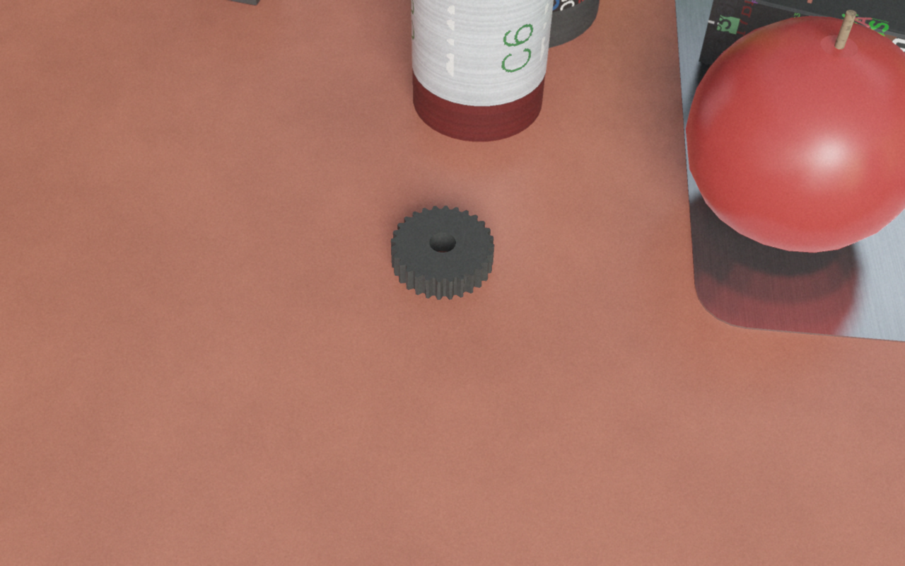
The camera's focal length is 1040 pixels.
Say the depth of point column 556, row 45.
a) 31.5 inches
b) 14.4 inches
b
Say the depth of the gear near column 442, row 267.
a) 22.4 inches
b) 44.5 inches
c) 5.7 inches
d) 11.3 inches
d
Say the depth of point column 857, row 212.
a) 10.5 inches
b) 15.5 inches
a
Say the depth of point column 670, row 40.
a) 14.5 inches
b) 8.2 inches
a
